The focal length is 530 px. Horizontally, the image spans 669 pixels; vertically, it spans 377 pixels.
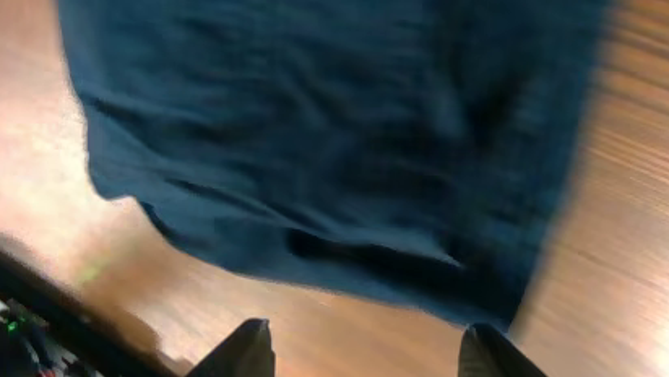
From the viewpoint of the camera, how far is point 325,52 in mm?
249

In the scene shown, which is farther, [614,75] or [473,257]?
[473,257]

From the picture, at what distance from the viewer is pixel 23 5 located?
351mm

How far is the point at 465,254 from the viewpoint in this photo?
0.818ft

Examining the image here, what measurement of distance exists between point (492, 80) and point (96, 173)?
27.8 centimetres

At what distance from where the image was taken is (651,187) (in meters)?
0.202

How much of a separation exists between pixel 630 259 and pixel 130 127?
279 millimetres

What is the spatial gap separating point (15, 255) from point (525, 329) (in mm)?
432

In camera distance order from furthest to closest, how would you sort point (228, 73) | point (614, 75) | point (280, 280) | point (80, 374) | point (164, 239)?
point (80, 374) → point (164, 239) → point (280, 280) → point (228, 73) → point (614, 75)

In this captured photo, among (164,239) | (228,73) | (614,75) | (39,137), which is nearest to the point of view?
(614,75)

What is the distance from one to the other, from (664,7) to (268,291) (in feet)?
0.846

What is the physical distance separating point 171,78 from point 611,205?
23.5cm

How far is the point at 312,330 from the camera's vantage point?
1.077 ft

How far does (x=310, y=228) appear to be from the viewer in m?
0.284

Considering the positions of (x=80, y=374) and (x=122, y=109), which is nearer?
(x=122, y=109)

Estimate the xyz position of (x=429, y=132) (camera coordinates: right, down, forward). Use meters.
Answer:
(0.044, -0.026, 0.238)

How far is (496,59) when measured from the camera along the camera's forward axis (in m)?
0.213

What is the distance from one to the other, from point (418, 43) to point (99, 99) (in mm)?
211

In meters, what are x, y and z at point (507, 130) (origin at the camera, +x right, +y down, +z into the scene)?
(0.074, -0.025, 0.221)

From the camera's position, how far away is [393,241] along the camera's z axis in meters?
0.263

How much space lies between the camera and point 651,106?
0.192 metres

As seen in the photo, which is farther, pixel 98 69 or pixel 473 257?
pixel 98 69

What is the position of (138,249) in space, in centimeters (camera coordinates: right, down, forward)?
(-13.7, 4.2, 38.4)
